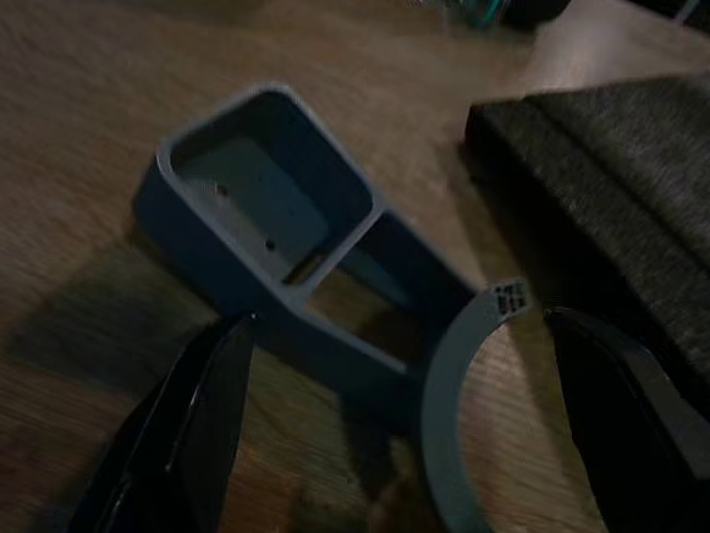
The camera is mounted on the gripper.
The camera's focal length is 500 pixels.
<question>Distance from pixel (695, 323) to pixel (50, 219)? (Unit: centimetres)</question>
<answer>I'd say 17 centimetres.</answer>
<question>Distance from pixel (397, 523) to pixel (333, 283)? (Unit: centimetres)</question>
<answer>I'd say 7 centimetres.</answer>
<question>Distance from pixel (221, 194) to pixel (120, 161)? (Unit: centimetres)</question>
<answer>I'd say 4 centimetres.</answer>
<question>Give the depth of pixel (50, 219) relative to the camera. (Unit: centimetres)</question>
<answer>Depth: 13 centimetres.</answer>
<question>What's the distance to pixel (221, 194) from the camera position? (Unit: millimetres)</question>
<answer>137 millimetres from the camera.</answer>
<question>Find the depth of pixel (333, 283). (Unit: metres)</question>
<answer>I'd estimate 0.15 metres.</answer>
